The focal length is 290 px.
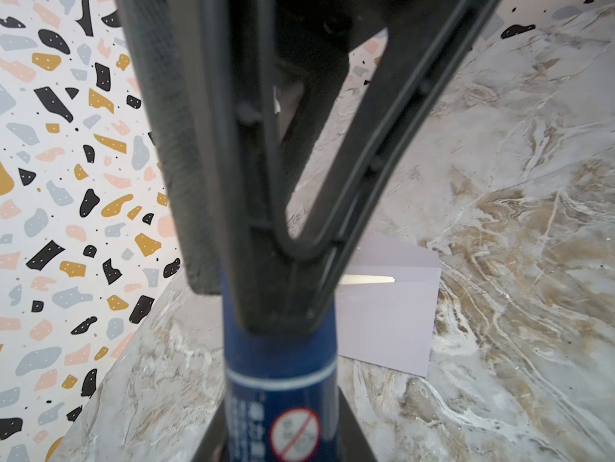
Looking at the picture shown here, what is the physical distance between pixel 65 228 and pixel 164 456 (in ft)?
1.29

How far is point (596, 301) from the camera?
247 mm

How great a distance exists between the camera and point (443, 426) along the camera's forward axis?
0.24m

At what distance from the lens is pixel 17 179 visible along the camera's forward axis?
0.44 meters

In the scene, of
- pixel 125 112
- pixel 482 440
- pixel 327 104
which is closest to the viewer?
pixel 327 104

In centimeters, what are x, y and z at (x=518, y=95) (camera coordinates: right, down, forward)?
(29.3, -17.6, 43.0)

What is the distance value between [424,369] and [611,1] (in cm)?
62.8

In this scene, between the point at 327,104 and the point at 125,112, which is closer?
the point at 327,104

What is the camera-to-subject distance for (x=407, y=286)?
1.087ft

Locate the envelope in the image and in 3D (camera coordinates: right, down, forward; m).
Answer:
[386, 317], at (0.085, 0.089, 0.320)

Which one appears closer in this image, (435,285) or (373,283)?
(435,285)

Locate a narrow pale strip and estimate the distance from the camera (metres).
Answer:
[368,279], 0.360 metres

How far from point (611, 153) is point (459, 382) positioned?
27.0 cm

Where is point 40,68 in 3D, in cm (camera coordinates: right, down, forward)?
(-44.3, -25.3, 45.7)

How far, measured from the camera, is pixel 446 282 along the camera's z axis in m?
0.31

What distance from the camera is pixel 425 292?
316mm

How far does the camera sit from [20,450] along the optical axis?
43.6 cm

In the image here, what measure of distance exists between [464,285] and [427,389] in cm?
10.4

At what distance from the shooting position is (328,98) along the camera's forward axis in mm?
94
